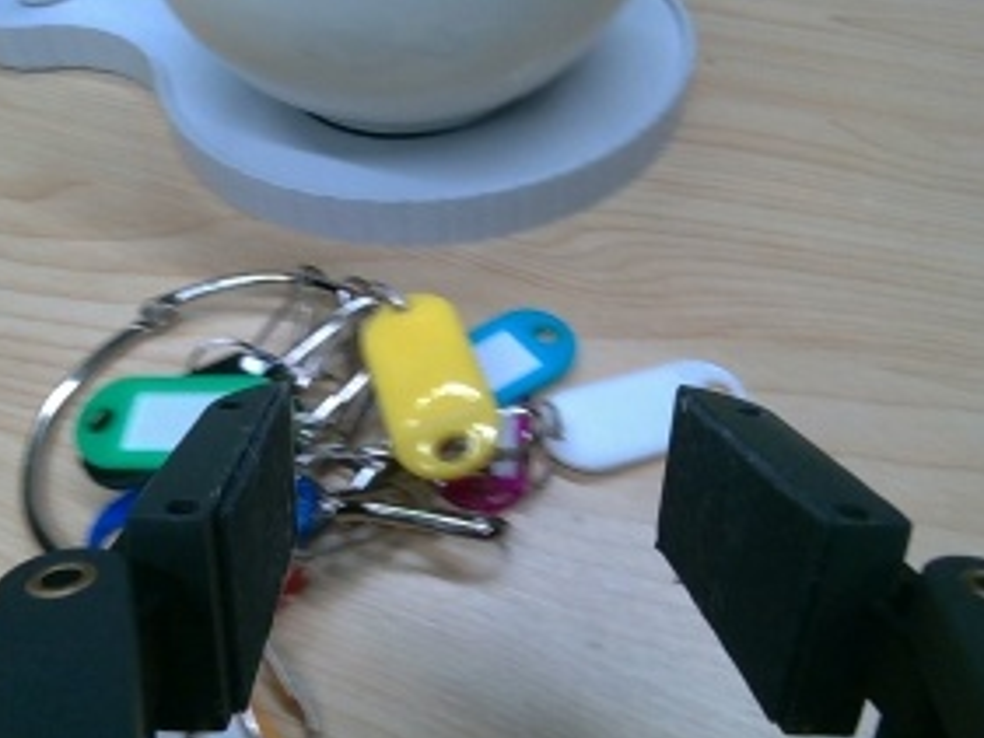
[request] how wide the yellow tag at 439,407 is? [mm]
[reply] 20 millimeters
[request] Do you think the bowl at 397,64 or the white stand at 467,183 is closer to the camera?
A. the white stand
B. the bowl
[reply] B. the bowl
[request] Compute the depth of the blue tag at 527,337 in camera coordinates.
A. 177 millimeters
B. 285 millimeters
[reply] A. 177 millimeters
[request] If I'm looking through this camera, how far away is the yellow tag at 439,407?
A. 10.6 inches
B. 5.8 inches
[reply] B. 5.8 inches
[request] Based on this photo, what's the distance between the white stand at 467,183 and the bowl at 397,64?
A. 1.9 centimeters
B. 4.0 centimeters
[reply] B. 4.0 centimeters
